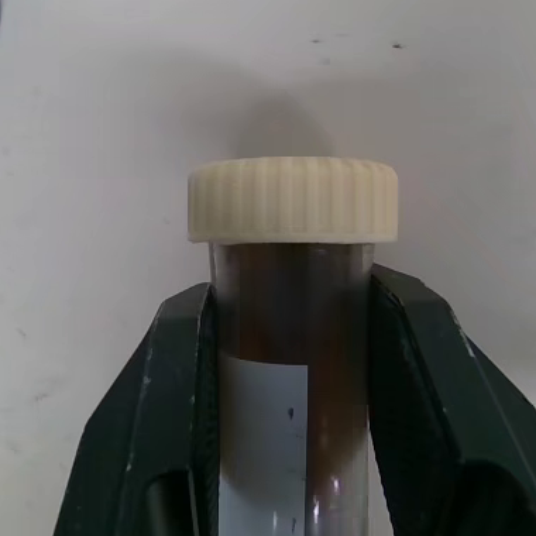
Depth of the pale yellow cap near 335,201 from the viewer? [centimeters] 7.9 cm
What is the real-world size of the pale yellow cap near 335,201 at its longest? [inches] 1.2 in
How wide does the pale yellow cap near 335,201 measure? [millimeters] 12 mm
